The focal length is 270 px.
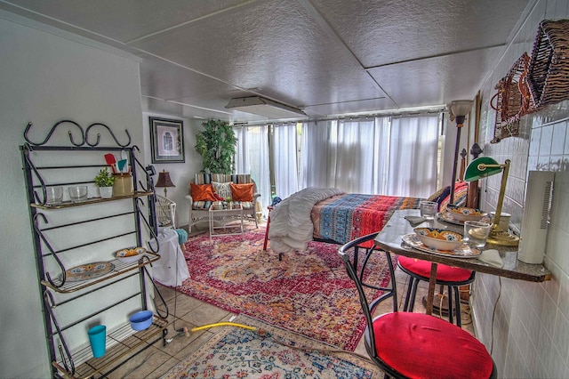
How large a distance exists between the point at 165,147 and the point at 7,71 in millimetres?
3644

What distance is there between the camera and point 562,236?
856 millimetres

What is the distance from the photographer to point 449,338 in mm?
1034

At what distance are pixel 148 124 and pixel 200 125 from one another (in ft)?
3.66

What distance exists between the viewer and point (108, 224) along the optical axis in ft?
6.25

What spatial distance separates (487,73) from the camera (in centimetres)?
239

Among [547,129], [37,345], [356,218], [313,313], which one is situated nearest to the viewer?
[547,129]

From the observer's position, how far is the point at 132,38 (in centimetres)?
164

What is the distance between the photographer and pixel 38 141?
153cm

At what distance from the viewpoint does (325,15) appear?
1.37 m

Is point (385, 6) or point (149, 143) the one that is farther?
point (149, 143)

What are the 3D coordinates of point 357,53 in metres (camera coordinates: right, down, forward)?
(0.52, -0.97, 1.91)

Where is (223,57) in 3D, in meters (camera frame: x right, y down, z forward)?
(-0.44, -0.96, 1.95)

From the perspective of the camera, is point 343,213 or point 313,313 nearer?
point 313,313

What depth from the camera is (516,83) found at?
1269mm

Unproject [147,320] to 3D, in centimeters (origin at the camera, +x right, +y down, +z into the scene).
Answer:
(-101, 96, 196)

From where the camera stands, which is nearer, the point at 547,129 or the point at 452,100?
the point at 547,129

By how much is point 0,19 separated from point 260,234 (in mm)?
3925

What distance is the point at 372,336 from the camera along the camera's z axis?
3.36 ft

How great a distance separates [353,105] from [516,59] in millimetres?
2538

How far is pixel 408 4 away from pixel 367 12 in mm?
186

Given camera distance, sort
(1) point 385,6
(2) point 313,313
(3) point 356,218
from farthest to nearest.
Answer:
(3) point 356,218
(2) point 313,313
(1) point 385,6

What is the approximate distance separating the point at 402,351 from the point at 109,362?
65.8 inches
